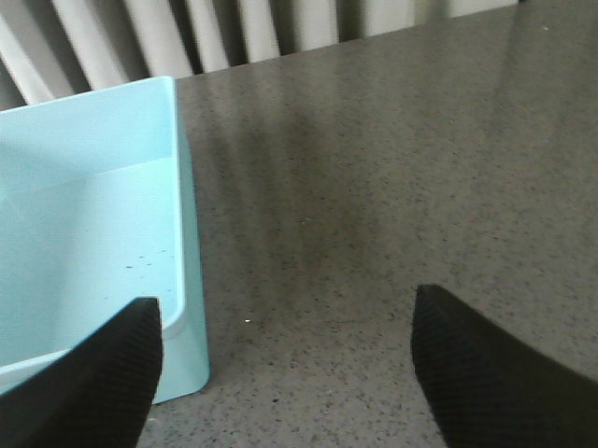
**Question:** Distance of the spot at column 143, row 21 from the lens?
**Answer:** Looks like 66.6 cm.

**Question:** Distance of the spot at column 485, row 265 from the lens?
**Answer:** Looks like 38.7 cm.

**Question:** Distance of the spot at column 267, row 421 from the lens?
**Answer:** Looks like 32.2 cm.

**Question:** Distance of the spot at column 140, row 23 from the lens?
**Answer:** Looks like 67.0 cm.

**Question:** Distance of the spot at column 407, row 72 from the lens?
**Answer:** Looks like 62.0 cm.

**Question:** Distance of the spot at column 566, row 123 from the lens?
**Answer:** Looks like 50.1 cm.

